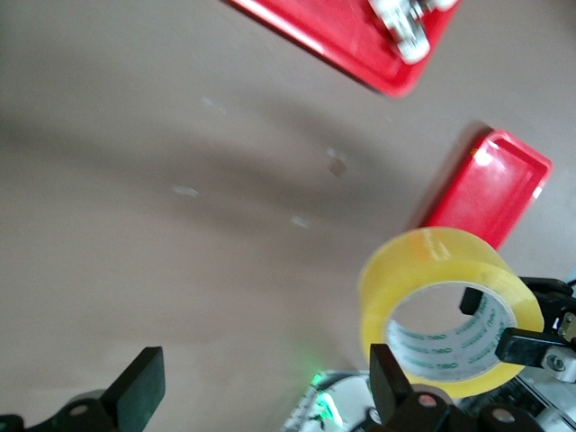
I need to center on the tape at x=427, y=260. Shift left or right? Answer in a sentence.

To line up with the tape at x=427, y=260, the gripper must shift right.

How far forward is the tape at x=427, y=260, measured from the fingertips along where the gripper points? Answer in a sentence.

The remaining forward travel before the fingers are even with the tape at x=427, y=260 is 0.141 m.

